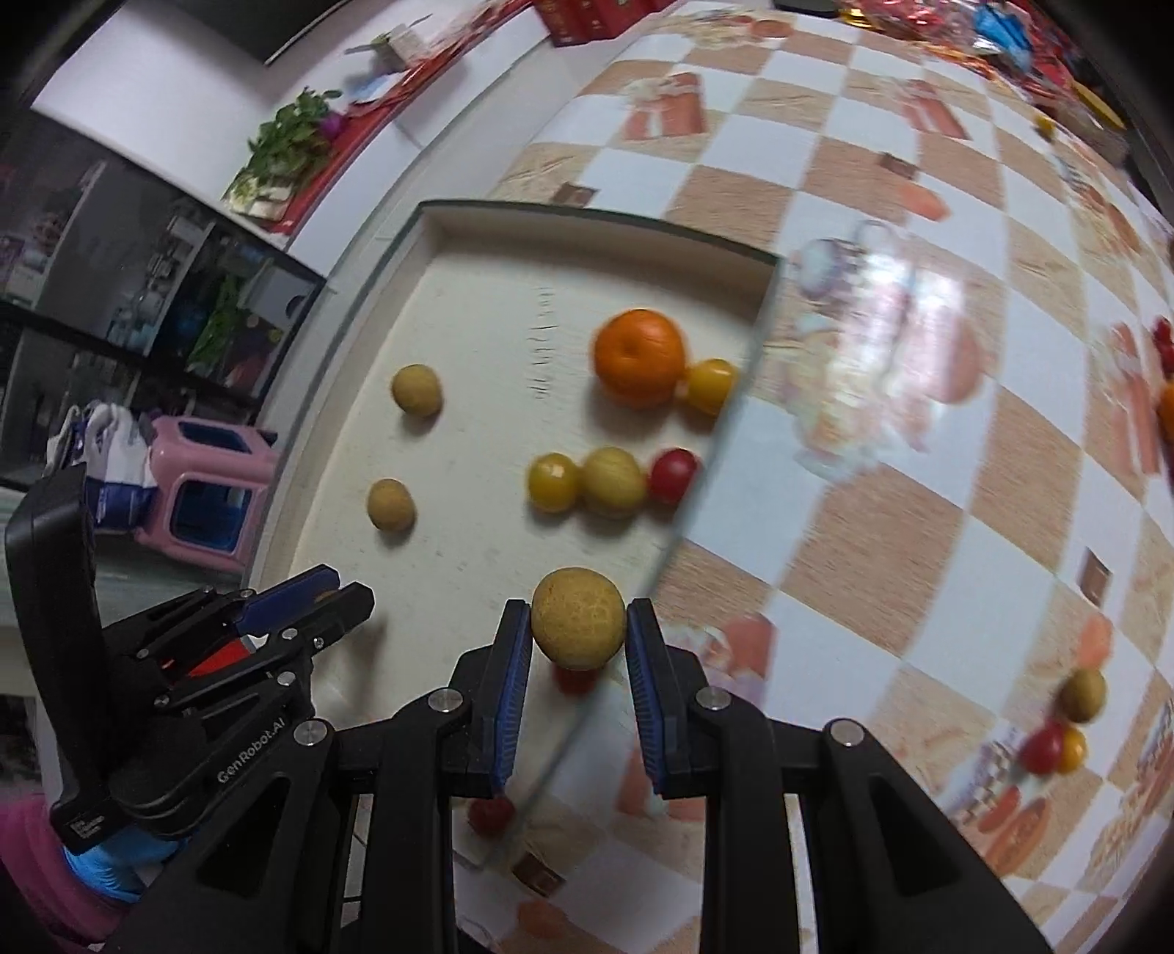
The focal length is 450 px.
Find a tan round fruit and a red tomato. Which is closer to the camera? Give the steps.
Tan round fruit: pixel (577, 607), depth ≈ 11.1 cm
Red tomato: pixel (670, 475), depth ≈ 16.4 cm
Comparison: 11.1 < 16.4
Closer: tan round fruit
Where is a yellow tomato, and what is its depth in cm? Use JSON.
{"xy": [711, 379], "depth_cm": 16.2}
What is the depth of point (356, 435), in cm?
24.2
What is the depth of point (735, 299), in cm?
18.2
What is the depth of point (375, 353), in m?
0.246
